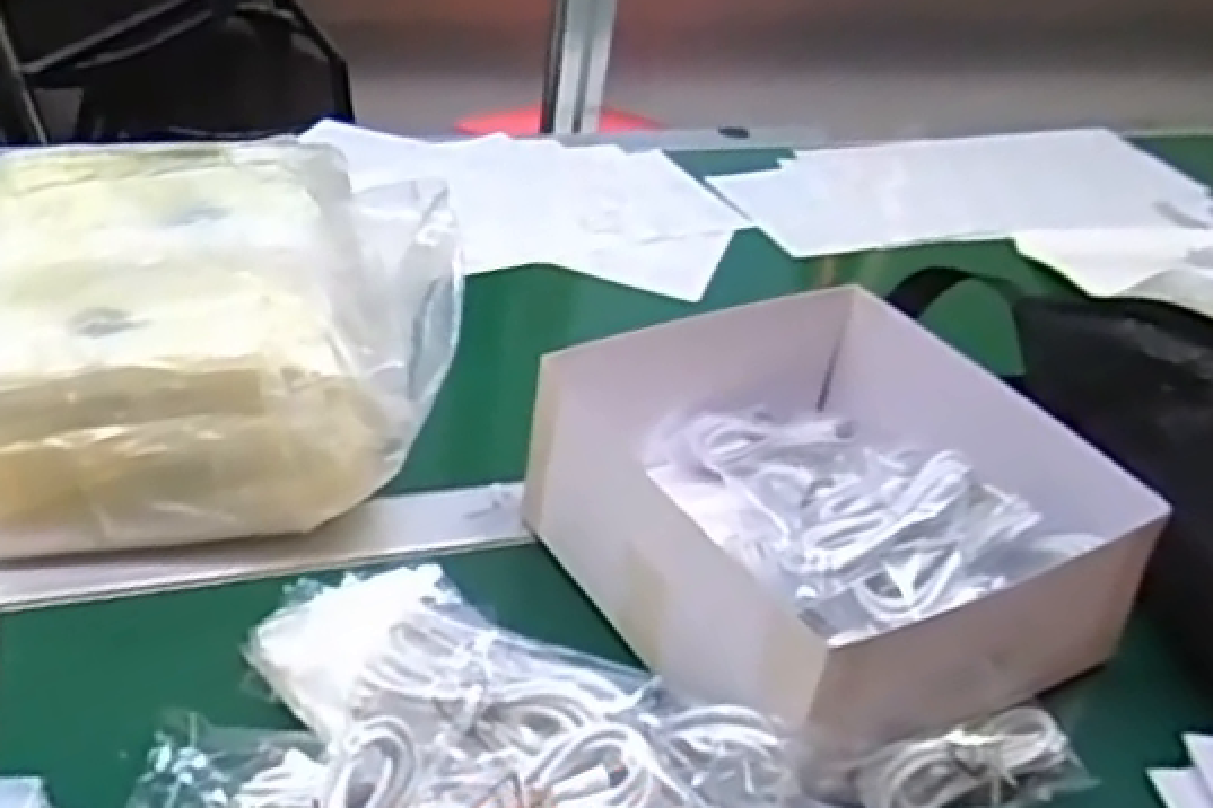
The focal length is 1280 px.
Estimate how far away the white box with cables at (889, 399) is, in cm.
59.6
